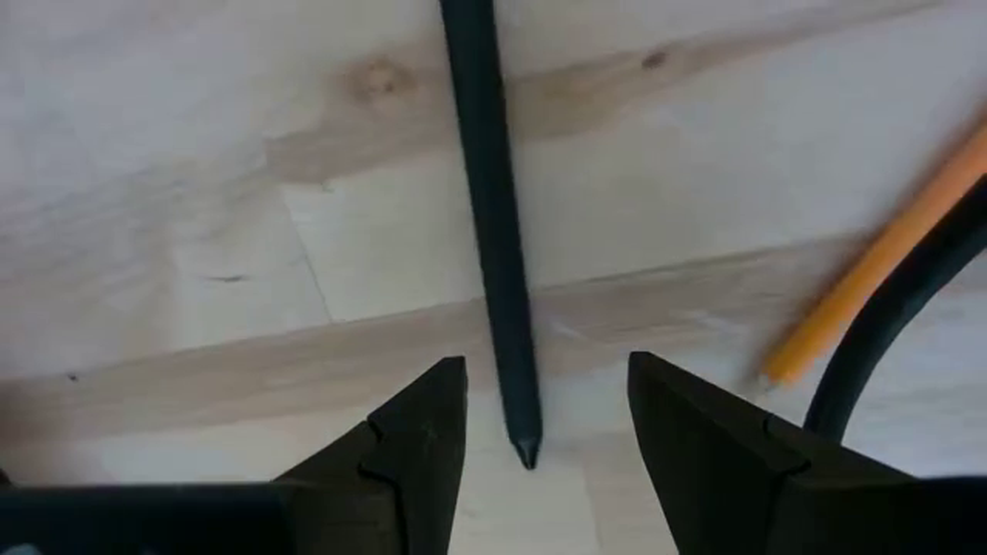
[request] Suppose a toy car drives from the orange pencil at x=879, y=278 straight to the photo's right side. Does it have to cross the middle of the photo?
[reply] No
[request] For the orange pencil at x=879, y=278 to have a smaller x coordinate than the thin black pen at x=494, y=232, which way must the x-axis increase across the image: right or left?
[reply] Left
